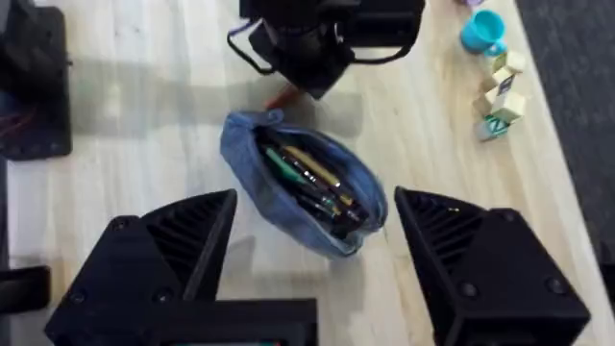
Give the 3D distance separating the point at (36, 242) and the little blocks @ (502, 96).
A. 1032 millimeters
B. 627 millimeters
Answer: B
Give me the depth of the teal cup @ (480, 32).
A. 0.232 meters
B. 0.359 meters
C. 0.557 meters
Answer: C
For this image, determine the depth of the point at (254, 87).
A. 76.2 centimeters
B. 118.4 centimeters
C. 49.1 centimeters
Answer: C
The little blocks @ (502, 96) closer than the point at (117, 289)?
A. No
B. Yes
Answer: A
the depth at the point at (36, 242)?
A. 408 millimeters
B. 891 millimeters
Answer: A
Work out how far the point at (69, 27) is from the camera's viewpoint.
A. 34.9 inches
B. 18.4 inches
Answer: B
